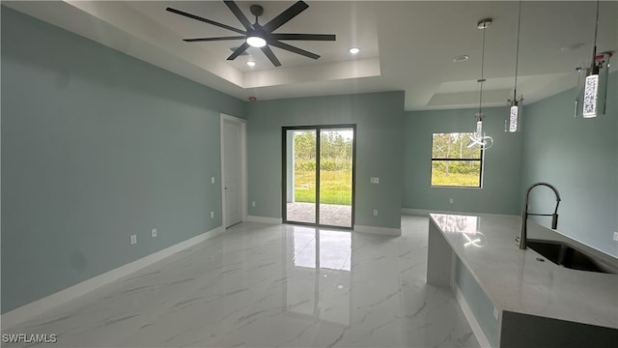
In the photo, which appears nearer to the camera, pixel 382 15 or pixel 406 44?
pixel 382 15

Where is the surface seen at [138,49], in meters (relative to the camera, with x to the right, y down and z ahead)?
(-2.01, -1.47, 2.88)

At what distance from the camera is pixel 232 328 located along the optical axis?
210 centimetres

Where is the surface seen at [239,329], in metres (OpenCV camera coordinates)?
(-0.59, 1.33, 2.10)

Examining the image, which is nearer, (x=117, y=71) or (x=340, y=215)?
(x=117, y=71)

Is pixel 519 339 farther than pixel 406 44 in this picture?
No

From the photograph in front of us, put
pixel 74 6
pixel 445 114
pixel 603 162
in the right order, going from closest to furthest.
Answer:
pixel 74 6, pixel 603 162, pixel 445 114

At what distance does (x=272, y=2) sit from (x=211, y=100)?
2.43 m

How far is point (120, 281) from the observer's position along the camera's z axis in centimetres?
287

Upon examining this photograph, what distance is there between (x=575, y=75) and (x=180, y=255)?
654 centimetres

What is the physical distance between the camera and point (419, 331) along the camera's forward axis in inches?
82.1

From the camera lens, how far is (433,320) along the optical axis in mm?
2217

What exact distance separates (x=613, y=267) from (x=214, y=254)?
3987 mm

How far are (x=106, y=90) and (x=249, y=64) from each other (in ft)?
6.55

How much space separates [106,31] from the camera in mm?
2490

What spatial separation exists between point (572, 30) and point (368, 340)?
11.0ft

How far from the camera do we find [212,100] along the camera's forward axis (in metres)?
4.39

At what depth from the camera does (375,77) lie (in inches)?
146

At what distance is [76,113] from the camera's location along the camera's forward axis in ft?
8.27

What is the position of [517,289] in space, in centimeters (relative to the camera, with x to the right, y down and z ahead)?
(101, 56, 118)

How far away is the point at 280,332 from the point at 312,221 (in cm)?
319

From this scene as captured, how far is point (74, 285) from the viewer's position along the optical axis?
2.54 m

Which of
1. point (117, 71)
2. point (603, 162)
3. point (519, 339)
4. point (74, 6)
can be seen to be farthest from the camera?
point (603, 162)
